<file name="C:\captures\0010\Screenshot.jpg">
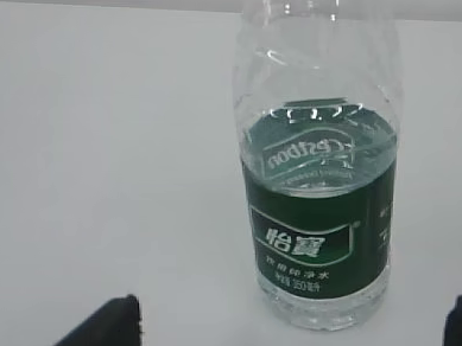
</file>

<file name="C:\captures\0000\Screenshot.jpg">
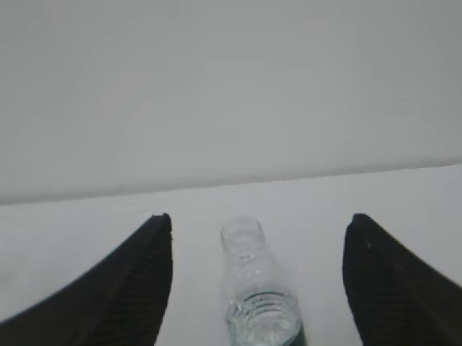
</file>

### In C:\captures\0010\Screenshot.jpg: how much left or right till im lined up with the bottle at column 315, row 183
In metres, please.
0.010 m right.

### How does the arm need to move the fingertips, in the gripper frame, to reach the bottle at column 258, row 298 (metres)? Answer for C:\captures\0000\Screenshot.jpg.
0.004 m right / 0.144 m down / 0.115 m forward.

